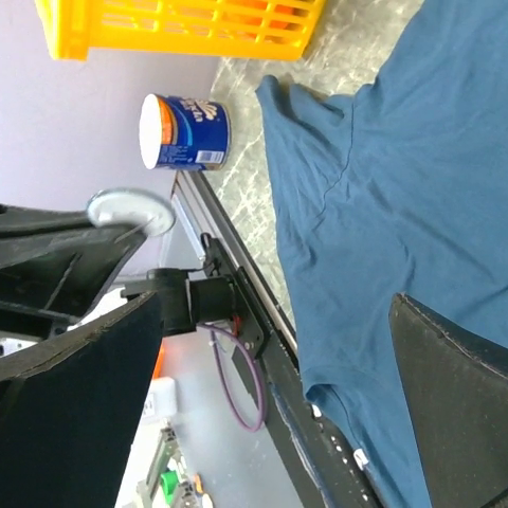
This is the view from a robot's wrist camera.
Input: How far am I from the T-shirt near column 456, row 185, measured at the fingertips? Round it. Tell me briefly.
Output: It measures 22 cm.
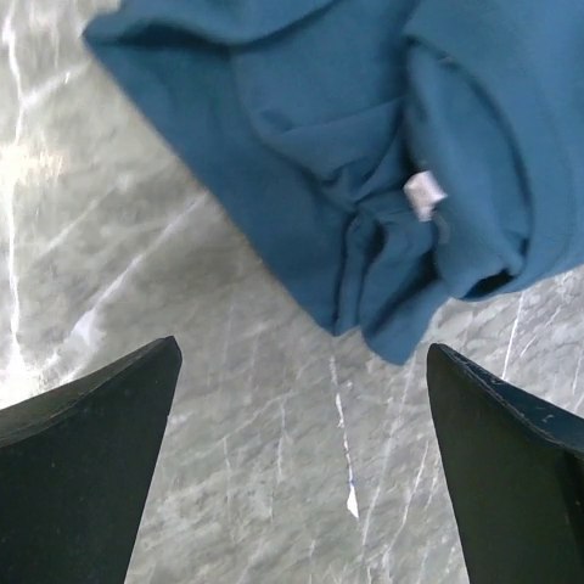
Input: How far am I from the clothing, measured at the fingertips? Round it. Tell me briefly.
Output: It measures 15 cm.
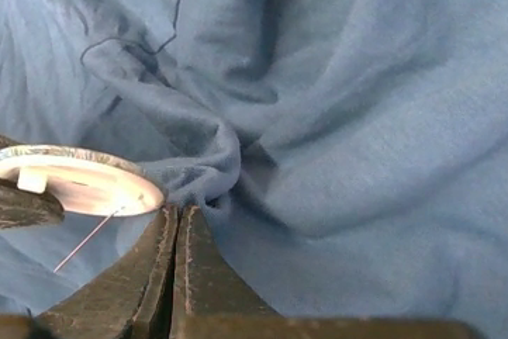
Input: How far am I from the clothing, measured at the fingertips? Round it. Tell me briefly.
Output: It measures 8 cm.
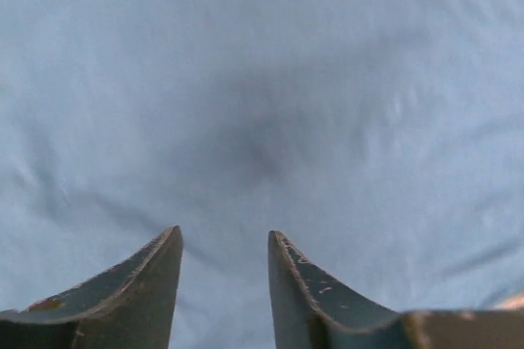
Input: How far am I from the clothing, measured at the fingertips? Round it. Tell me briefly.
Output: It measures 14 cm.
